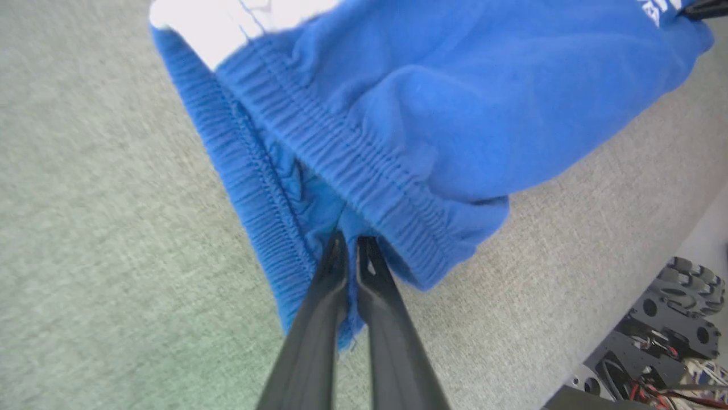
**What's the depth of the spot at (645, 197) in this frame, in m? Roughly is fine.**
Roughly 0.17 m.

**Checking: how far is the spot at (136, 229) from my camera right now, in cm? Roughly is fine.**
About 11 cm from the camera.

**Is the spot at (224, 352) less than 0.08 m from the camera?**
no

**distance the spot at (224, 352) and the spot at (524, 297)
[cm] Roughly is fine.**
Around 14 cm.

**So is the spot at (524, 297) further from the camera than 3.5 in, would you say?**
yes

